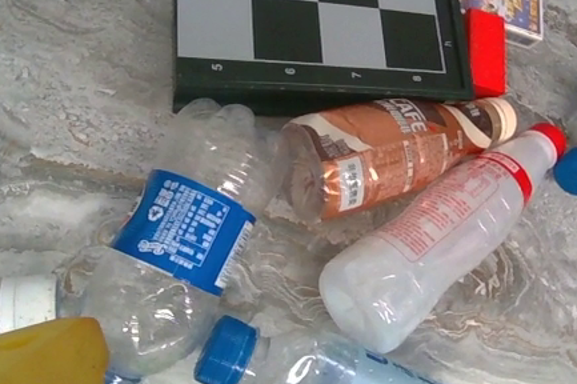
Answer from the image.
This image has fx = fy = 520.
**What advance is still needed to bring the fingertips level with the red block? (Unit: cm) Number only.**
30.0

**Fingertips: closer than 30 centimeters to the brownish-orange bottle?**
Yes.

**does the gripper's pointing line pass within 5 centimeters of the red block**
No.

